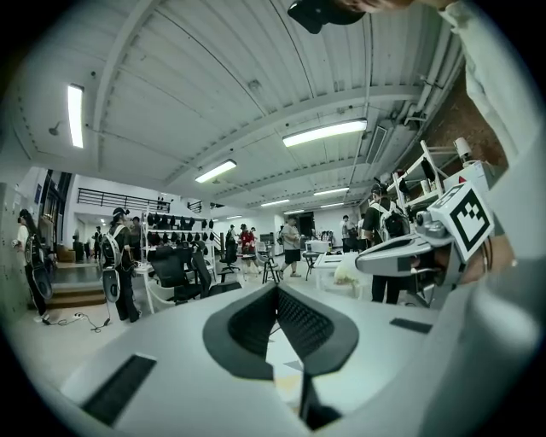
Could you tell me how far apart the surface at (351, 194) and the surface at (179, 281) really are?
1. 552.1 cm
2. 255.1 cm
1
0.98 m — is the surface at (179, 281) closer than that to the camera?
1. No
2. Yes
1
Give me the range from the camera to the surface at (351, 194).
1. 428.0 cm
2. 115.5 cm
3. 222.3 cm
1
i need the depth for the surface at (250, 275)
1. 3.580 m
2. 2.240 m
1
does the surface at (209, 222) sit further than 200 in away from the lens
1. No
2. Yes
1
